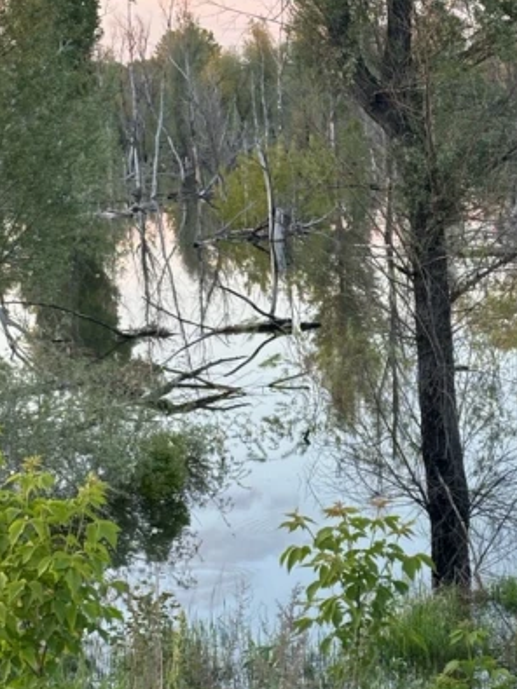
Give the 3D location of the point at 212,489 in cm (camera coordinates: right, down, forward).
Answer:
(-62, 196, 1776)

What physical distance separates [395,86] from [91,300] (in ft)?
74.0

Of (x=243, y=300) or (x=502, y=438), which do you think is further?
(x=243, y=300)

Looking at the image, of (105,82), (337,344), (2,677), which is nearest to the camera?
(2,677)

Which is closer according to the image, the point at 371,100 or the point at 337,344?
the point at 371,100

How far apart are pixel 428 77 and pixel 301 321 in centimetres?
1726

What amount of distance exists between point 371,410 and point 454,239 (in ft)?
7.18

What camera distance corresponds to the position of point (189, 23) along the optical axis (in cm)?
6514

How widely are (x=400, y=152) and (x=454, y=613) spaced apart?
4.30 meters

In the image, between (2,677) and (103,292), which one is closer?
(2,677)

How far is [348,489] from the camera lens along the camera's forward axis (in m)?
14.0

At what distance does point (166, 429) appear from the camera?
1871 centimetres

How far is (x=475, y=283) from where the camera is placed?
41.5ft

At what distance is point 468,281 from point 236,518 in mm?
5039

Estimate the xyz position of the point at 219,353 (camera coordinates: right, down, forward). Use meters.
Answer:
(-0.79, 0.19, 26.98)

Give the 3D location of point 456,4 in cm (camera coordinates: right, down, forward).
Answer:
(190, -325, 1278)

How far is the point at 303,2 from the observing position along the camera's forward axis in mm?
13103

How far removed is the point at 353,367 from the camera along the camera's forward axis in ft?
59.9

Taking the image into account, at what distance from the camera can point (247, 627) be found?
34.8ft

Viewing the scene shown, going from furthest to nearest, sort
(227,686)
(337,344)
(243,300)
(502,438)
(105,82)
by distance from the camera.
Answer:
1. (105,82)
2. (243,300)
3. (337,344)
4. (502,438)
5. (227,686)

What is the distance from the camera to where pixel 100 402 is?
52.7 ft

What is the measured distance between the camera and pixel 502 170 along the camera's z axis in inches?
494

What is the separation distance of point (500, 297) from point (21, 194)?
5.40 metres
